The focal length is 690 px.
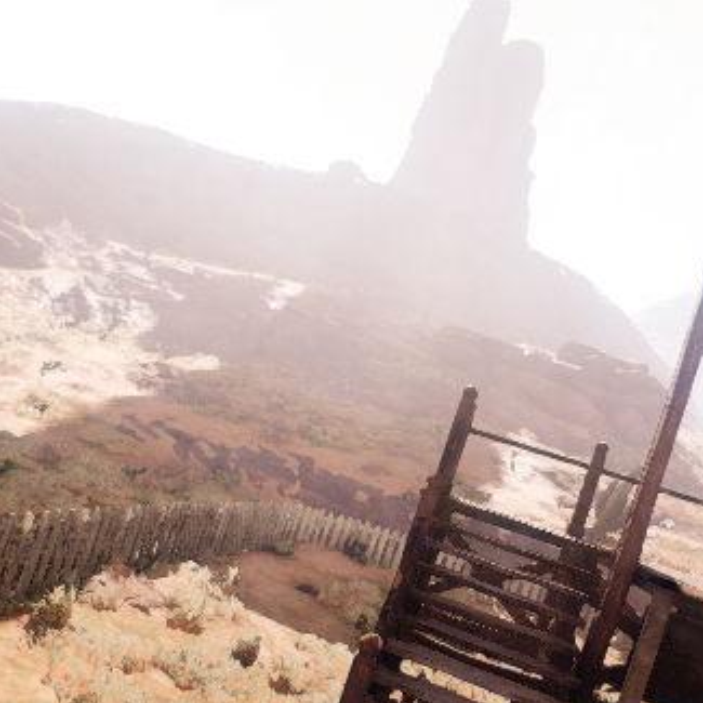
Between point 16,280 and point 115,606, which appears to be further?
point 16,280

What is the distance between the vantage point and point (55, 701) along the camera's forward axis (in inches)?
204

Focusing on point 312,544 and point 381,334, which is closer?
point 312,544

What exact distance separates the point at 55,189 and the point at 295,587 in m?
56.7

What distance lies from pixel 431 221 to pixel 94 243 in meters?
35.0

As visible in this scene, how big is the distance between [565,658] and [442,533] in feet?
5.35

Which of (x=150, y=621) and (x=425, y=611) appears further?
(x=425, y=611)

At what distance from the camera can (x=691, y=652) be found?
5898 mm

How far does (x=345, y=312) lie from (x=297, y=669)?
4699 cm

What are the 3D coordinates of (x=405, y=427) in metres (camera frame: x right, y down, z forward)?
(2.54, 3.68, 32.36)

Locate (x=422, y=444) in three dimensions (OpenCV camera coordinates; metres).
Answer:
(3.13, 4.18, 29.99)

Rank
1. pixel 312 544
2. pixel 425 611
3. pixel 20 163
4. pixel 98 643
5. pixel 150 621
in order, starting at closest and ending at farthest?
pixel 98 643 < pixel 150 621 < pixel 425 611 < pixel 312 544 < pixel 20 163

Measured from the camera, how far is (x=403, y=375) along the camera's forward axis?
136ft

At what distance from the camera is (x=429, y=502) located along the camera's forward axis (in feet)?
19.2

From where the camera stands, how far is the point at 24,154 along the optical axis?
61.1 metres

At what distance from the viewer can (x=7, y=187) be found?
2279 inches

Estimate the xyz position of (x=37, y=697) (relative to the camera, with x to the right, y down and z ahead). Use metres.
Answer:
(-2.48, 2.73, 5.17)

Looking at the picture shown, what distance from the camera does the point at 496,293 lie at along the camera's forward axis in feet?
232

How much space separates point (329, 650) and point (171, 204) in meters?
61.9

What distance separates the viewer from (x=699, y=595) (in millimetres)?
4765

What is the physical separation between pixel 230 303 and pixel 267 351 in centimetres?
630

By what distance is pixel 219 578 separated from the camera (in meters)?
10.4

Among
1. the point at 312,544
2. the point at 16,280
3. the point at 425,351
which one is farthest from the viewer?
the point at 425,351
